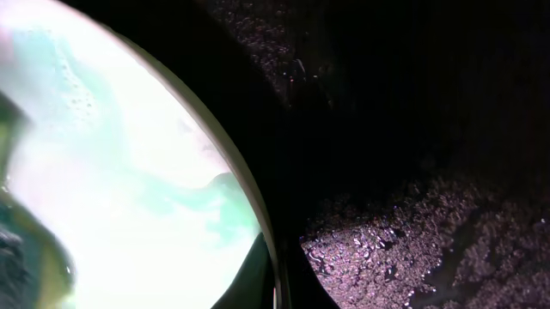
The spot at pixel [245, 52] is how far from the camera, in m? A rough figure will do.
0.08 metres.
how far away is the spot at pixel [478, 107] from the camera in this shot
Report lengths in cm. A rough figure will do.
7 centimetres.
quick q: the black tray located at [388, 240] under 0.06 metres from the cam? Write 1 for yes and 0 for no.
0
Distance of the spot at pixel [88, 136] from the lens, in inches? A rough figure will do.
4 inches.
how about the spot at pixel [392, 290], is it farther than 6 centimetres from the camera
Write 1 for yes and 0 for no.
1
